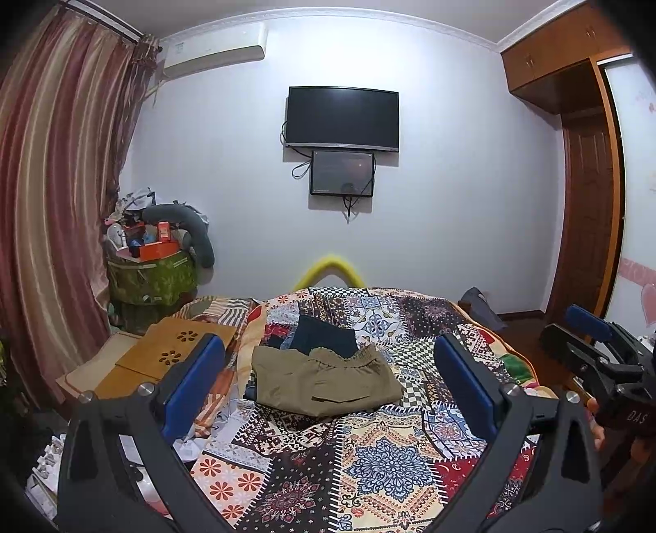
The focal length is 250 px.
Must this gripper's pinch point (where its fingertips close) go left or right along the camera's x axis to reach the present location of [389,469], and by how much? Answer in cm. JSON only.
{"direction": "right", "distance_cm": 8.6}

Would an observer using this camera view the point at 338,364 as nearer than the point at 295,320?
Yes

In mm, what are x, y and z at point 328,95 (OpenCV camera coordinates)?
(-8, -1103, 1384)

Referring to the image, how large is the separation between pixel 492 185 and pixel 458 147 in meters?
0.408

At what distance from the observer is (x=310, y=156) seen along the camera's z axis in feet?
5.119

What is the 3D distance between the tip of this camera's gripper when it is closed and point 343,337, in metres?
0.629

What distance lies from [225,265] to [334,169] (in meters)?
1.019

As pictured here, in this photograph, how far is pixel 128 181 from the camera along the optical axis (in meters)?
1.499

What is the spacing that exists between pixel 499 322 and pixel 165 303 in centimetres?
226.8

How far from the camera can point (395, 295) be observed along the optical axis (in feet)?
3.353

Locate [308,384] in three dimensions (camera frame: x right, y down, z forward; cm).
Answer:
(-4.6, 26.3, 50.5)

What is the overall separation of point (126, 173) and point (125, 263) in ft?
2.778

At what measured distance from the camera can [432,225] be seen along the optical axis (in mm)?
1690

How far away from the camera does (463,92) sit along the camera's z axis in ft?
4.617

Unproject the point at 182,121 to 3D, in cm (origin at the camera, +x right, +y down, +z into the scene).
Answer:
(-111.5, -108.0, 145.2)

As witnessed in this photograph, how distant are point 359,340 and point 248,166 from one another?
1.354 m

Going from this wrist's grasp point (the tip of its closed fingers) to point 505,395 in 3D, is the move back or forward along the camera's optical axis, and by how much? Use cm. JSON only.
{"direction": "back", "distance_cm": 6.8}

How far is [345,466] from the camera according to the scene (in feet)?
0.941

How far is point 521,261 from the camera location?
177.5 cm

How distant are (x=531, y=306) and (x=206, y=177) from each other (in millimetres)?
3105

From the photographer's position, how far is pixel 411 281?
5.914 ft

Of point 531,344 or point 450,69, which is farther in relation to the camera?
point 531,344

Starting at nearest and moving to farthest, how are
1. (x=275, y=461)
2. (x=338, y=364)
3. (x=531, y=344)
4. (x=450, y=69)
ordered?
(x=275, y=461), (x=338, y=364), (x=450, y=69), (x=531, y=344)

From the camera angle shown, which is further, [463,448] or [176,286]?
[176,286]

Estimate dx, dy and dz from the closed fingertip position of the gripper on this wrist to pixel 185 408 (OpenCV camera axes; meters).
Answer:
(-0.054, 0.019, -0.059)

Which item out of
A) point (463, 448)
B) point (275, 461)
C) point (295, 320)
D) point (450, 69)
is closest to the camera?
point (463, 448)

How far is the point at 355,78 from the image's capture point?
140.4 cm
